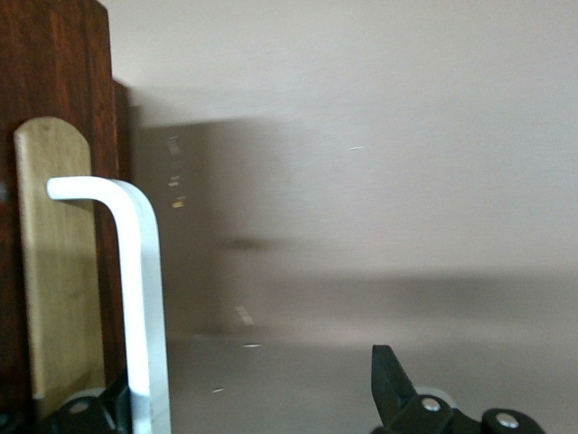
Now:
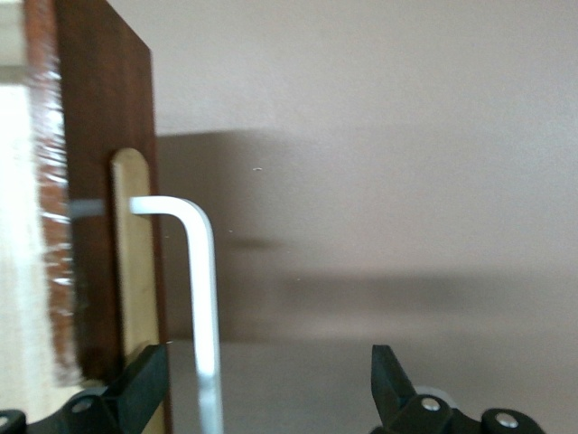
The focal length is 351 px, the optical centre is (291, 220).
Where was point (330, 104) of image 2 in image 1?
[445, 66]
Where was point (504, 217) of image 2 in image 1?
out of view
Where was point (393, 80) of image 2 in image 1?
[526, 32]
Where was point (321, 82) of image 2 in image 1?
[434, 41]
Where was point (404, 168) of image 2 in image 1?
[540, 139]
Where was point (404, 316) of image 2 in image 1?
[541, 320]
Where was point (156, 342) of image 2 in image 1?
on the gripper
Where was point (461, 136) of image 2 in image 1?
out of view
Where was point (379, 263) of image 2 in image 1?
[509, 255]
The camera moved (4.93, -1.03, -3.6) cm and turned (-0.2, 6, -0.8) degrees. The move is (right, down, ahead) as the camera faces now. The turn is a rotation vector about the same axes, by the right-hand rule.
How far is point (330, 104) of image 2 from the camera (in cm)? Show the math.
Same point in image 1: (445, 66)
Lens distortion: small
Without the rotation = (445, 66) rotated by (0.2, -6, 0.8) degrees = (405, 72)
Parallax in x = 405 - 330 = 75 px
Pixels from centre = 405 - 291 = 114 px
Depth = (focal length * move right - pixels from centre * move ahead) / parallax = (351 * 4.93 - 114 * (-3.6)) / 75 = (1730.43 - (-410.4)) / 75 = 2140.83 / 75 = 28.5 cm
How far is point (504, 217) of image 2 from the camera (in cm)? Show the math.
Same point in image 1: out of view, so can't triangulate
Depth: about 27.4 cm
